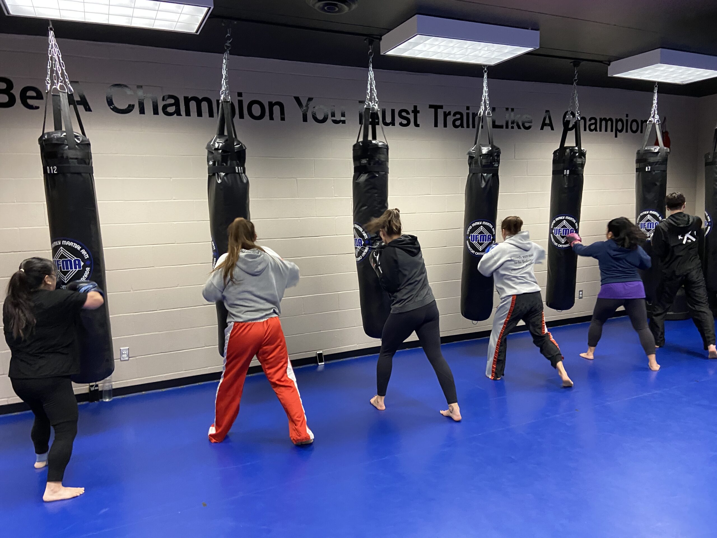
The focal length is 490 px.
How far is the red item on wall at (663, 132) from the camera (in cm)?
652.7
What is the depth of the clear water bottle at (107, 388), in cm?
401.6
